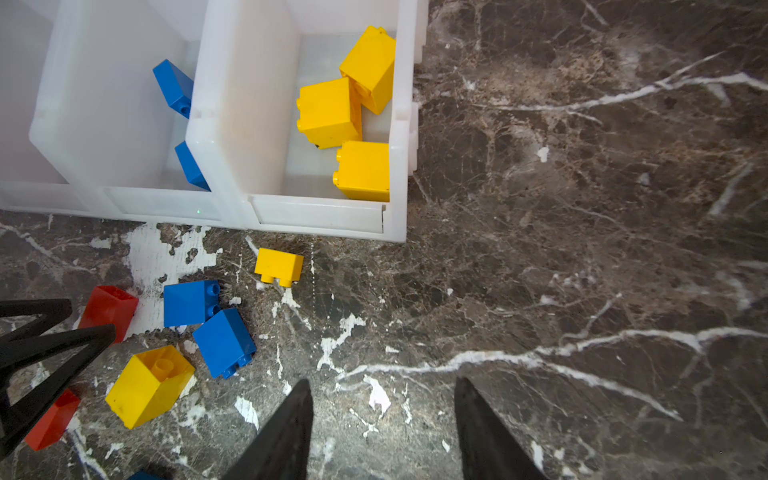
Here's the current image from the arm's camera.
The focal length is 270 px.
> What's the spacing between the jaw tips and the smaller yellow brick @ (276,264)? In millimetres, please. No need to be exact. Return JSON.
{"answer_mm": 145}
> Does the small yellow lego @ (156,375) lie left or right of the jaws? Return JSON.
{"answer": "left"}
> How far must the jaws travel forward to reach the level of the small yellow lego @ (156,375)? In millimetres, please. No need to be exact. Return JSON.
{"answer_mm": 76}
